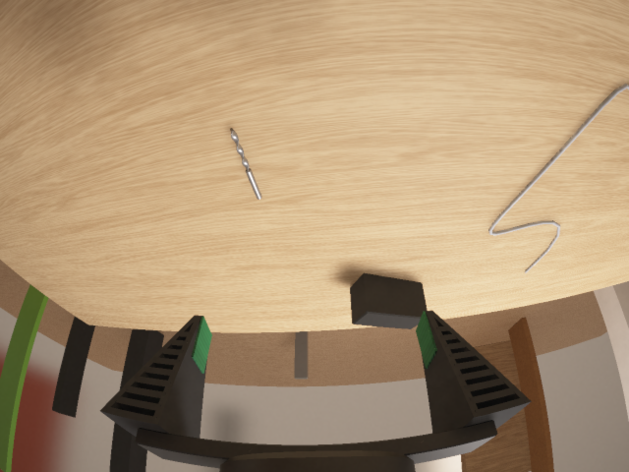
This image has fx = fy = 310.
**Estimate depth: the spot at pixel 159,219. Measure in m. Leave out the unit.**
0.252

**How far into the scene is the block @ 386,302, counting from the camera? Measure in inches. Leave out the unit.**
12.1

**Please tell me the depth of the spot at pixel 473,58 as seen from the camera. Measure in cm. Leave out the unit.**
13.9

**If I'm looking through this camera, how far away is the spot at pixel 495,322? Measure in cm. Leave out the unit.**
223.1

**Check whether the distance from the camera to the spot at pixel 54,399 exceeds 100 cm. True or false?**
True.

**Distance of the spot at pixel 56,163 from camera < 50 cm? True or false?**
True.

